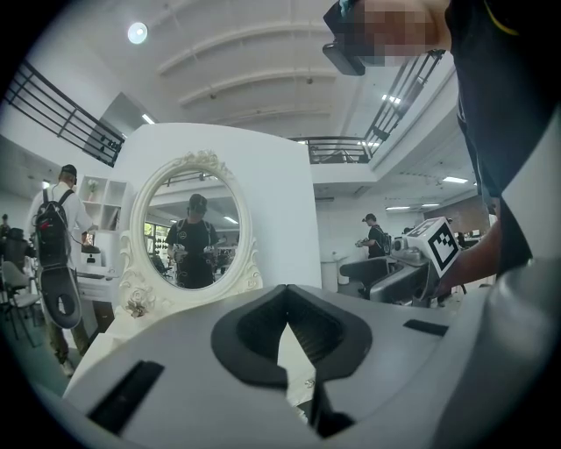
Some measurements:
1. Of the spot at pixel (216,254) and the spot at pixel (288,118), is the latter farther from the camera?
yes
2. distance from camera to the spot at pixel (223,178)?
Approximately 25.6 inches.
3. Is the spot at pixel (387,169) further back in the scene than the spot at pixel (225,166)?
yes
4. Okay, how far behind the spot at pixel (378,297) does the spot at pixel (212,168) sit?
By about 18.8 inches.
